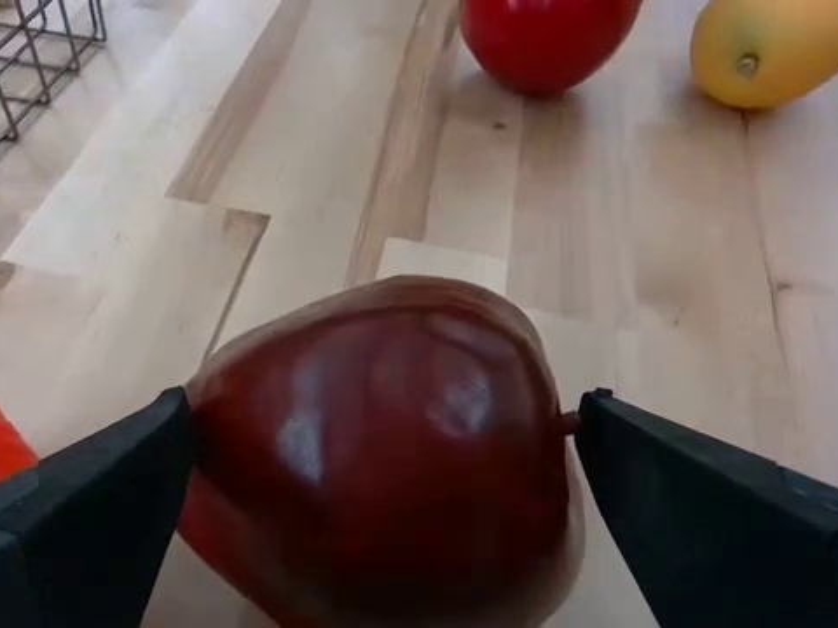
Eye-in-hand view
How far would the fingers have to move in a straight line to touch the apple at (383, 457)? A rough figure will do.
Roughly 2 centimetres.
